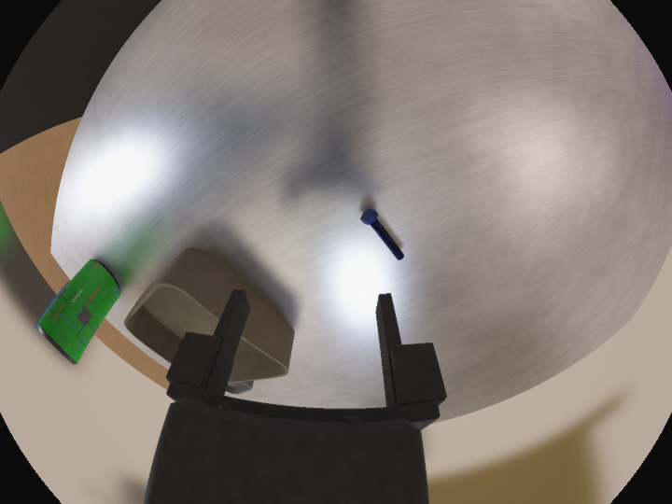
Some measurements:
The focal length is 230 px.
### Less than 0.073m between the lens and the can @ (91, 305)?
no

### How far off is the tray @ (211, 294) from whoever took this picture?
0.148m from the camera.

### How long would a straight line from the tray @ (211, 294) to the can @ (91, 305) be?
Close to 0.185m.

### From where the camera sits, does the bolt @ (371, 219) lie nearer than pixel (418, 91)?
no

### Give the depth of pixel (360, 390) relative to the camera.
It's about 0.315m away.

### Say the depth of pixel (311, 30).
Close to 0.077m.

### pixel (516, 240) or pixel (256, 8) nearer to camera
Pixel (256, 8) is the nearer one.

